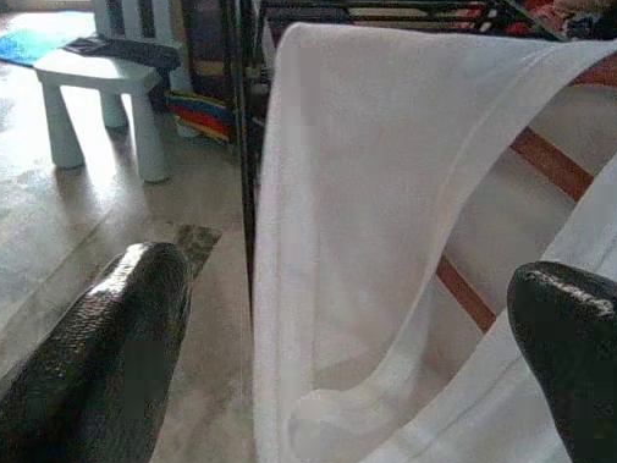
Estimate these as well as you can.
Prompt: Is the spot at pixel (31, 169) more than 90 in from where the picture was taken?
Response: No

Prompt: Is the spot at pixel (544, 379) more than 1.5 in from where the picture was taken?
Response: Yes

Prompt: Is the spot at pixel (73, 160) more than 100 in from where the picture was taken?
Response: No

Prompt: Is the spot at pixel (111, 175) more than 88 in from where the picture was taken?
Response: No

Prompt: Is the spot at pixel (135, 120) more than 60 in from where the picture was taken?
Response: No

